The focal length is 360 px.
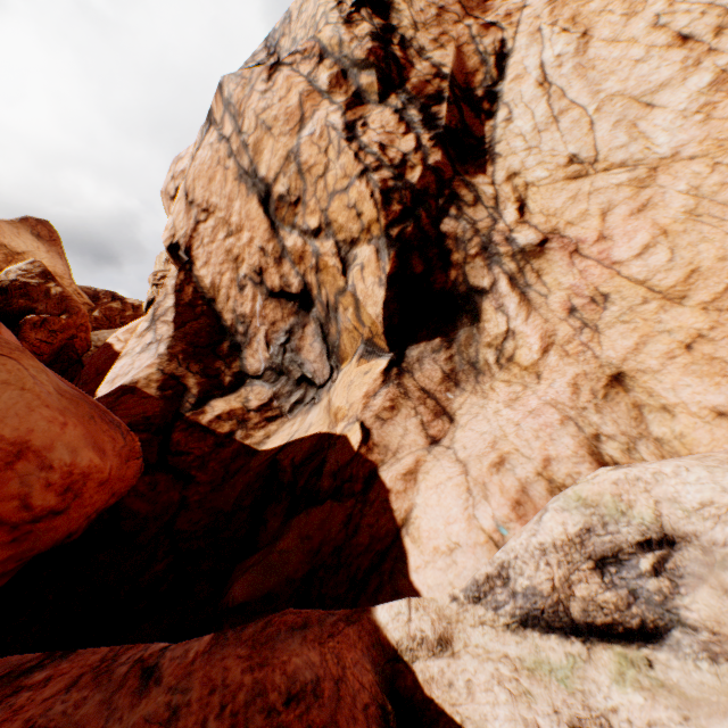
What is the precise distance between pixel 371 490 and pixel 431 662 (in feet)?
11.3

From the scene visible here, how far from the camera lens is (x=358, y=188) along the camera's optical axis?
38.1 ft

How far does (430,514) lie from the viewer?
7.02 meters

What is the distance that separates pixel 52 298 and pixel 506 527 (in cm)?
4512

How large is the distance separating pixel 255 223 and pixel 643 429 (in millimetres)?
14485

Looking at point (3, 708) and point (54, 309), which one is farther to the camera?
point (54, 309)

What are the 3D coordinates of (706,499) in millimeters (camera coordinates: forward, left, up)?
(4008, -3776, -1497)

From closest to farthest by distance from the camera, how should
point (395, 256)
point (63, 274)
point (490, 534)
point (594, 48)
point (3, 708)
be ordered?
point (3, 708), point (490, 534), point (395, 256), point (594, 48), point (63, 274)

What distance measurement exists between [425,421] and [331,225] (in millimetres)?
7440

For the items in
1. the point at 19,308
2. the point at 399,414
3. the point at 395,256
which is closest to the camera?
the point at 399,414

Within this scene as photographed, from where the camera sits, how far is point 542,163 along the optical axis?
11398mm

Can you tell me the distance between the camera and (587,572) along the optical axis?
439 cm

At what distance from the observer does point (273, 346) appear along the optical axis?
1518cm

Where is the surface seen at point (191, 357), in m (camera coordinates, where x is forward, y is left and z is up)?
(15.04, 7.12, 0.26)

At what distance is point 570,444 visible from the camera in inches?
288

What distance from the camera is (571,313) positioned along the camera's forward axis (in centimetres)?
915

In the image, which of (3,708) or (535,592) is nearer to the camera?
(3,708)

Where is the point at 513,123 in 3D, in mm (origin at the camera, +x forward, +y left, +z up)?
(12180, -5005, 8050)

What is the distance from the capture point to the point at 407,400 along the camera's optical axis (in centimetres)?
980

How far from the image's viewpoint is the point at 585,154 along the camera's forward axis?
36.0 feet

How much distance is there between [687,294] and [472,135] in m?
8.75

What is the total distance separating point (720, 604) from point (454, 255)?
9458 mm

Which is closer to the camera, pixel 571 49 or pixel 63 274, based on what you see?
pixel 571 49
